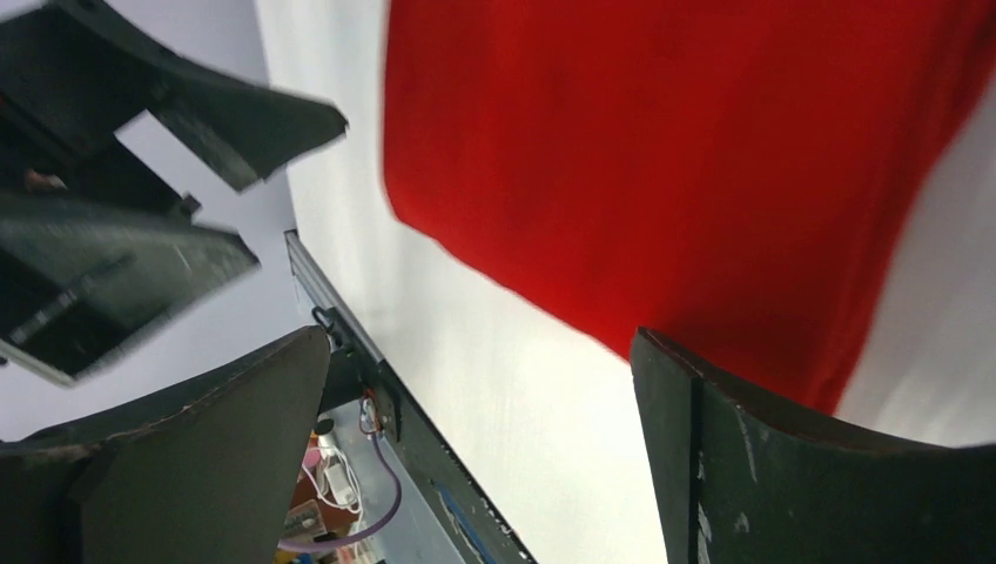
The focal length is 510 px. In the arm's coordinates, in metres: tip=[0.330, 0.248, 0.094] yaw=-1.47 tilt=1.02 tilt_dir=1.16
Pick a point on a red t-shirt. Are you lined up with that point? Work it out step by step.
Red t-shirt: pixel (661, 155)
Where the gripper would land if lowered vertically: (604, 290)
Error right in the image ≈ 0.017 m
Error up in the image ≈ 0.050 m
Image right, in the arm's axes = (cos(yaw), sin(yaw)) = (cos(-1.47), sin(-1.47)) = (0.101, -0.995)
Image up, in the arm's axes = (-sin(yaw), cos(yaw)) = (0.995, 0.101)
Move = error right × image right + error up × image up = 0.017 × (0.101, -0.995) + 0.050 × (0.995, 0.101) = (0.051, -0.012) m
Target = tip + move = (0.330, 0.248) + (0.051, -0.012) = (0.381, 0.236) m
Length of the move = √(0.051² + (-0.012)²) = 0.052 m
Lined up (within 0.02 m)? 0.052 ≥ 0.02, so no
